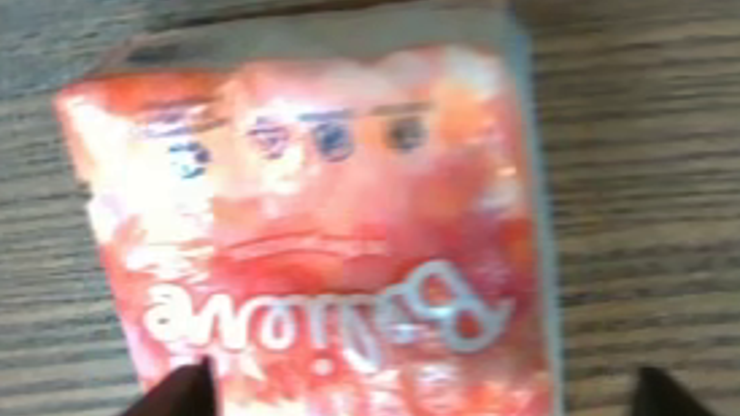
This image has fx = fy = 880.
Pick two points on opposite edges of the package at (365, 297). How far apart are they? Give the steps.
Real span ≈ 5.1 cm
Edges: (123, 327), (552, 274)
Apparent span = √((552 − 123)² + (327 − 274)²) = 432 px
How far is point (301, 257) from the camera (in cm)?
9.8
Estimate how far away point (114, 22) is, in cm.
12.3
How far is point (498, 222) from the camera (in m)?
0.096
